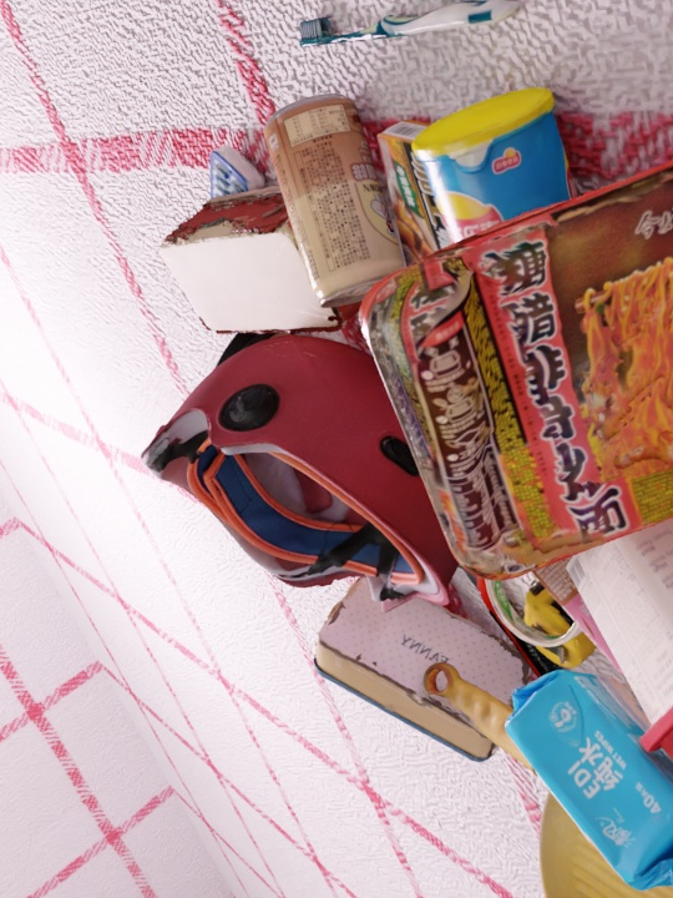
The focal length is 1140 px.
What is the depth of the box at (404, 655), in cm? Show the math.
Endpoints: (335, 604), (508, 701)
Real size ≈ 16.2 cm
Apparent size = sqrt((508 - 335)^2 + (701 - 604)^2) = 198 px
Depth = focal length * real size / apparent size = 1140 * 16.2 / 198 = 93.3 cm
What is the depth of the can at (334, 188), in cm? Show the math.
Endpoints: (299, 100), (360, 301)
Real size ≈ 12.6 cm
Apparent size = sqrt((360 - 299)^2 + (301 - 100)^2) = 210 px
Depth = focal length * real size / apparent size = 1140 * 12.6 / 210 = 68.4 cm
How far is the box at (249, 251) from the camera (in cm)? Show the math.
Endpoints: (213, 199), (275, 332)
Real size ≈ 10.1 cm
Apparent size = sqrt((275 - 213)^2 + (332 - 199)^2) = 147 px
Depth = focal length * real size / apparent size = 1140 * 10.1 / 147 = 78.3 cm
